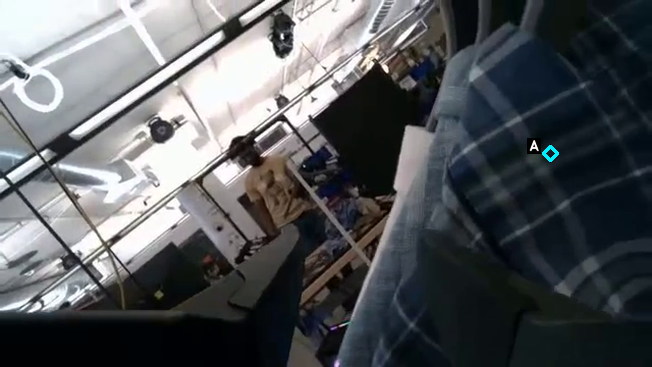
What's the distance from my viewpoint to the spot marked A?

Roughly 127 mm.

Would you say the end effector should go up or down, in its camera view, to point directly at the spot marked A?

In the picture, up.

